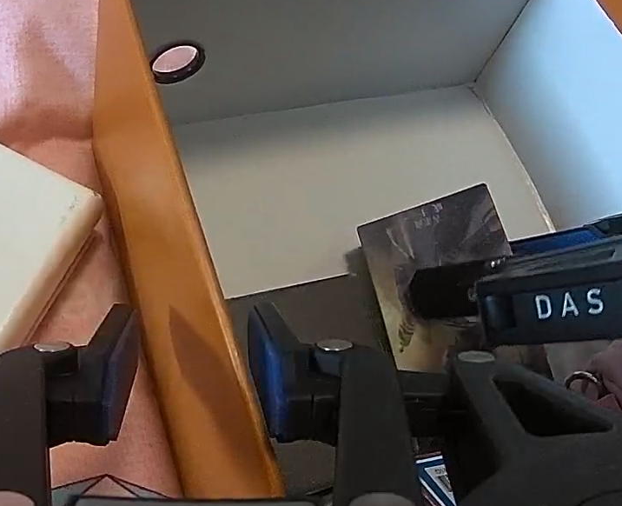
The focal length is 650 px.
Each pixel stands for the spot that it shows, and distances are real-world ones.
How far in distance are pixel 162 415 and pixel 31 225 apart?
75mm

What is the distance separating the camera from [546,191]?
1.005ft

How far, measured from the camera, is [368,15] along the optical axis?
248mm

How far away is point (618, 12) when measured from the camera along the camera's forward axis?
244 millimetres

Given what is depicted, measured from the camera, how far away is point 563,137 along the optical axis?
289mm

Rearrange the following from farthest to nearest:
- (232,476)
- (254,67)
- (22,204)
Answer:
(254,67) > (22,204) > (232,476)

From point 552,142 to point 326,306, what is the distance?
0.139 meters

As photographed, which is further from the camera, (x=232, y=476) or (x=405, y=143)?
(x=405, y=143)

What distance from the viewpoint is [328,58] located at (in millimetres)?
264

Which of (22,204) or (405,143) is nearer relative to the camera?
(22,204)

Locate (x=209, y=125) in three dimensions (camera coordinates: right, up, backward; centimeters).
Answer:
(-4.2, 5.4, -26.9)

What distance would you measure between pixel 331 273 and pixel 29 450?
0.623ft

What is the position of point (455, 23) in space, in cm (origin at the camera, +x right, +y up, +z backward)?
(6.7, 9.9, -27.4)

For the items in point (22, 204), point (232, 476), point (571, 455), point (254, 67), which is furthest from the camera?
point (254, 67)

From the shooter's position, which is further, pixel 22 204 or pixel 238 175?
pixel 238 175

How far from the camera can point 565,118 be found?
0.934 feet

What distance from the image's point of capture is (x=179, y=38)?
22.1 cm

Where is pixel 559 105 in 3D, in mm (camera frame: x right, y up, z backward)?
(119, 65, -285)

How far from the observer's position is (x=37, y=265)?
0.582 feet

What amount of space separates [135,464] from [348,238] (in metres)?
0.122

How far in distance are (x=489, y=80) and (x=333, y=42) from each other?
0.102m

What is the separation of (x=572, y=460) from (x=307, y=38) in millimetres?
208

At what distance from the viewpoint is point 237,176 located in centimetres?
26.2
